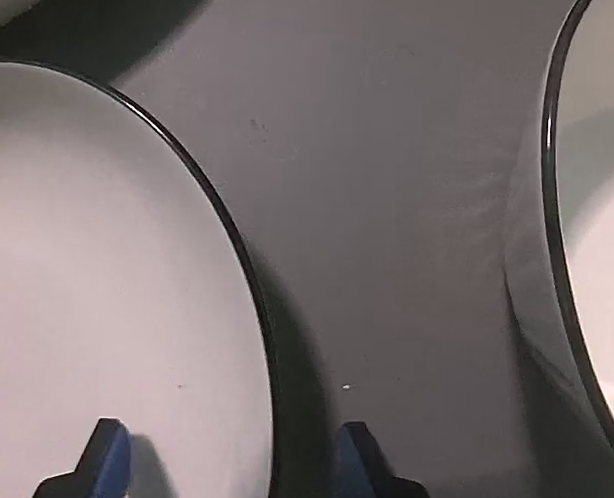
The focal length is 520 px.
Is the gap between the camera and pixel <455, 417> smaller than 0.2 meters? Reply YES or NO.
YES
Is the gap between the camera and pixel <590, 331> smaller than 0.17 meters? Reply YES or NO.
YES
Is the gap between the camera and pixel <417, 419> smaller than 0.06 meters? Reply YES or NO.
NO
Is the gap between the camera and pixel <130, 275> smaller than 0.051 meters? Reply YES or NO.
NO
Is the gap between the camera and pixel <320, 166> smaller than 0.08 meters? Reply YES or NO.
NO
